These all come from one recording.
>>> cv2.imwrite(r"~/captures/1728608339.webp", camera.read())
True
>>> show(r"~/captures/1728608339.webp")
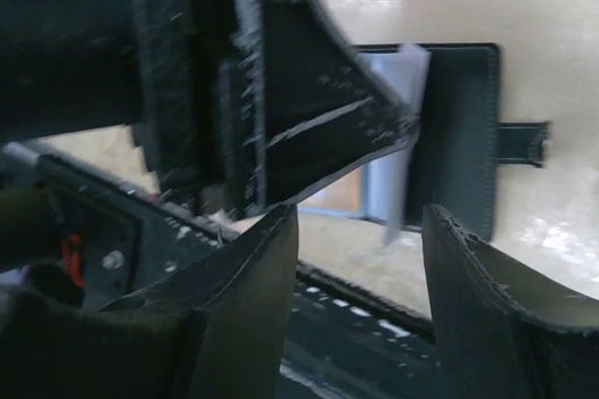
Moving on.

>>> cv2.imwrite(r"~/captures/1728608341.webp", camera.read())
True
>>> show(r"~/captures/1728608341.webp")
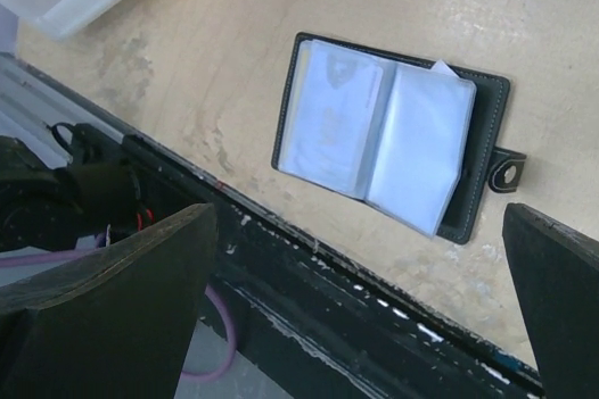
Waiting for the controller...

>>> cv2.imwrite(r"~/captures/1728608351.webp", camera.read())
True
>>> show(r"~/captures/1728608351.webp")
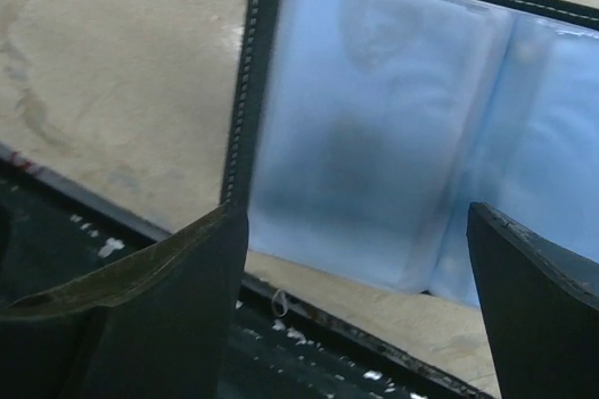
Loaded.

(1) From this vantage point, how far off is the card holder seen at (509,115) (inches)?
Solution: It's about 5.5 in away.
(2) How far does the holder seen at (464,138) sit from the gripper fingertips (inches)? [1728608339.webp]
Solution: About 5.0 in.
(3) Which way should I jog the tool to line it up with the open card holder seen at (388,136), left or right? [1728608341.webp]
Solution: Right, that's it.
